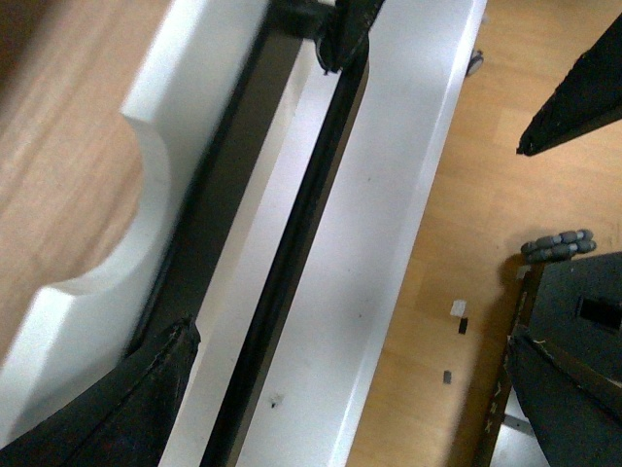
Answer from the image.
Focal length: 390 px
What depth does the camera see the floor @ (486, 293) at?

0.927 metres.

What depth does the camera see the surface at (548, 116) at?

0.131 metres.

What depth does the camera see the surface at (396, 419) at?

0.902 metres.

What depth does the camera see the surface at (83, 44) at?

0.179 metres.

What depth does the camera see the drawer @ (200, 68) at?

0.093 metres.

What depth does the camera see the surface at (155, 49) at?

0.085 metres.

